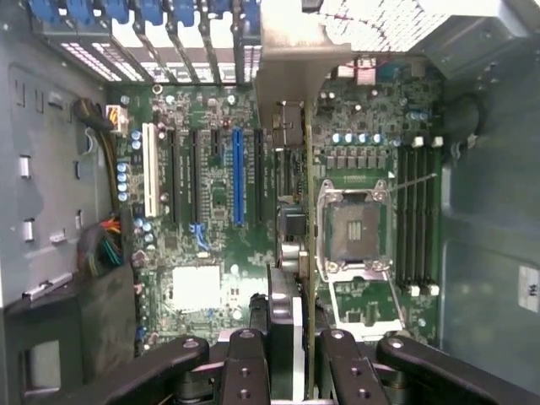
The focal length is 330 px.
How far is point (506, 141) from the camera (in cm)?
25.0
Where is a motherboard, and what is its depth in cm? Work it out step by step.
Position in the image: (199, 168)
Opposite edges: (133, 214), (440, 204)
Size in pixels = sqrt((440 - 133)**2 + (214 - 204)**2) = 307 px
Real size ~ 30.6 cm
Distance = focal length * real size / size in pixels = 330 * 30.6 / 307 = 32.9 cm
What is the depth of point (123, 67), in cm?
26.5
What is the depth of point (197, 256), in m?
0.324
